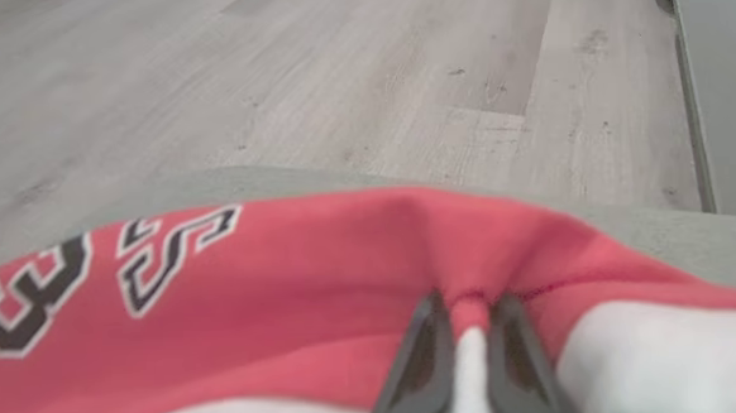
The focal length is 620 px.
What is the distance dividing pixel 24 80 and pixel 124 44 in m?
0.201

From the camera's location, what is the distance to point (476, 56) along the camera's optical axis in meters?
1.266

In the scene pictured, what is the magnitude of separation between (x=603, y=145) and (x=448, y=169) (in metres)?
0.266

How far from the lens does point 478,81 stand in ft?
3.847

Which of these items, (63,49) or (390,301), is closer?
(390,301)

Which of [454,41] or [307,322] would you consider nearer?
[307,322]

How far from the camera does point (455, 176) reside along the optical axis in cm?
92.7

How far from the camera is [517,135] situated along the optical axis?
101.5 centimetres

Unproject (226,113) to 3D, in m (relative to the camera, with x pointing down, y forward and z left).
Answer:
(-0.156, 1.115, 0.233)

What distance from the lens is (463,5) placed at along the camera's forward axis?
1505mm

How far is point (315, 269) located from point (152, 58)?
4.208ft

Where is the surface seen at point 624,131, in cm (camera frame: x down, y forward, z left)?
(-12.8, 100.7, -42.9)

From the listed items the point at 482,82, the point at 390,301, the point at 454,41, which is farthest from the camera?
the point at 454,41

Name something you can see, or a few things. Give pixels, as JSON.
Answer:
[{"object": "garment", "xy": [190, 286]}]

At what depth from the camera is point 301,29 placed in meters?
1.394

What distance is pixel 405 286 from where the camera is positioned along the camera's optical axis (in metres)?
0.116

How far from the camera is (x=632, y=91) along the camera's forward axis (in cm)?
112.6

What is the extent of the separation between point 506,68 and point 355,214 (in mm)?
1161
